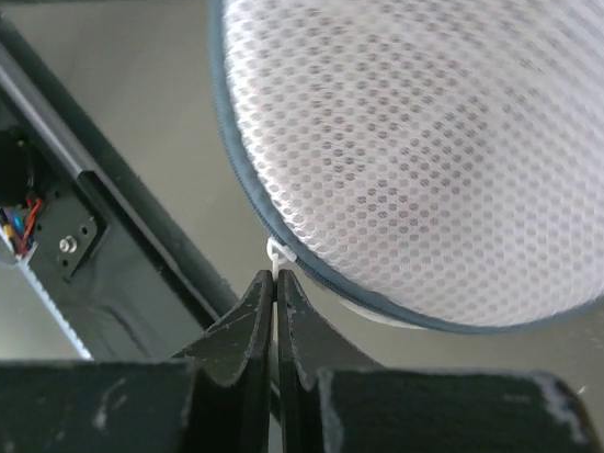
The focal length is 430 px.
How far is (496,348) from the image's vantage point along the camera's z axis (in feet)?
0.740

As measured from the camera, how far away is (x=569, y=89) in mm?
115

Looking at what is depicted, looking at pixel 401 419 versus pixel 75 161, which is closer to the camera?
pixel 401 419

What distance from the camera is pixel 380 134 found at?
0.123 metres

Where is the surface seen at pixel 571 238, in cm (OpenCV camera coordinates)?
(7.9, 0.4, 12.8)

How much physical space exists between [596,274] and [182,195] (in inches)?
9.39

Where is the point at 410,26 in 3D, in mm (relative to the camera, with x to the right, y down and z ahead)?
(29, -53, 114)

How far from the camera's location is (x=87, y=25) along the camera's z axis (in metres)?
0.305

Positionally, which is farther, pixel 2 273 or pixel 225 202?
pixel 2 273

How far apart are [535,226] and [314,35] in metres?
0.084

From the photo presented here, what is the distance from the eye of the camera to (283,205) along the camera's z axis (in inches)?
4.97

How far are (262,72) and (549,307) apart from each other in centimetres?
11.2

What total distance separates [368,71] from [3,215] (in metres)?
0.404

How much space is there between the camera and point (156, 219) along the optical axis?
31.9 centimetres

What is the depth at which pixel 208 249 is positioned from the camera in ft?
0.958

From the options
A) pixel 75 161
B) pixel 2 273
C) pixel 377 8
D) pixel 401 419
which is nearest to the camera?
pixel 401 419

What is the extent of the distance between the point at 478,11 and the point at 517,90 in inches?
0.92

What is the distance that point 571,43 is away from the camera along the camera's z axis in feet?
0.366

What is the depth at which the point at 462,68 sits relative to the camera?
4.57 inches

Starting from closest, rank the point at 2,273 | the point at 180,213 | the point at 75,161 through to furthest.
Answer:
the point at 180,213
the point at 75,161
the point at 2,273

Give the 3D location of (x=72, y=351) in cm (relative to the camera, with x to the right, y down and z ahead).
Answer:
(-20.5, 11.2, 37.5)

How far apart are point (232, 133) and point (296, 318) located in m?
0.056
